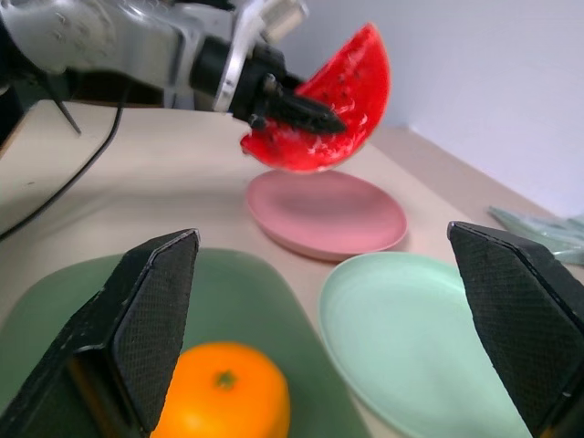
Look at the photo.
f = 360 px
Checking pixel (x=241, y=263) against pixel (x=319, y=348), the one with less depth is pixel (x=319, y=348).
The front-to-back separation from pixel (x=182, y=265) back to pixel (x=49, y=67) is 0.173m.
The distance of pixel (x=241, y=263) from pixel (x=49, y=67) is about 0.217m.
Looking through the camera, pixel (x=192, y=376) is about 0.180m away.
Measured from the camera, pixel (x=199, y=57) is 0.279m away.
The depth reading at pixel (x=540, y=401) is 0.066m.
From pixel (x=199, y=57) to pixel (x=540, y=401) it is 0.290m.
